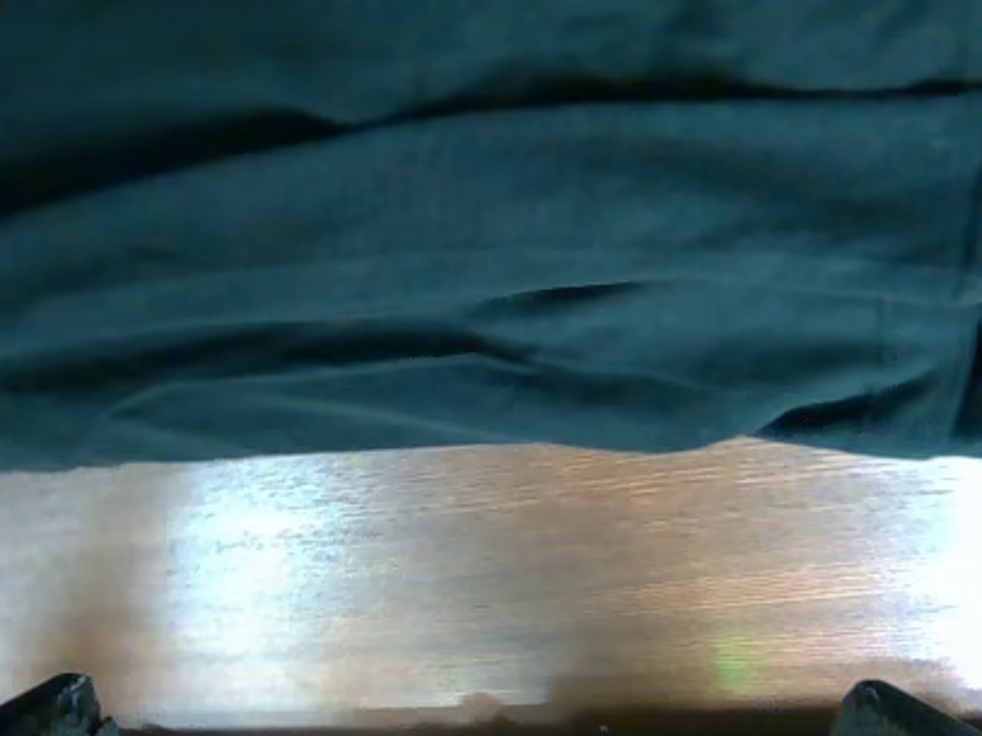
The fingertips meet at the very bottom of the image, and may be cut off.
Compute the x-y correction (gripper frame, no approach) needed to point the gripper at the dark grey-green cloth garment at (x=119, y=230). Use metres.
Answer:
left by 0.124 m and up by 0.022 m
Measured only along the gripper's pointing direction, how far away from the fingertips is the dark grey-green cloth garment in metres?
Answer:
0.206 m
